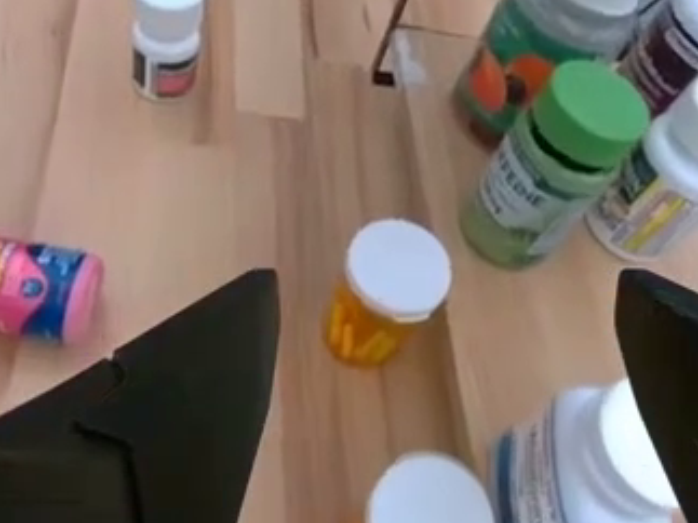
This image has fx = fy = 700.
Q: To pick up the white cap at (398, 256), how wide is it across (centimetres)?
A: Just about 4.5 centimetres.
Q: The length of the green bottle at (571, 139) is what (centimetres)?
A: Maybe 10.2 centimetres.
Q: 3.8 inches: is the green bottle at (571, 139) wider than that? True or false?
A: False
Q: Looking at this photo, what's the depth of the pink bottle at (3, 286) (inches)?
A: 10.5 inches or so.
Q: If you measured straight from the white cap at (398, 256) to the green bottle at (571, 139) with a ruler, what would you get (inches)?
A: Looks like 3.4 inches.
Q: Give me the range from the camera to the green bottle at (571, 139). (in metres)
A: Somewhere near 0.271 metres.
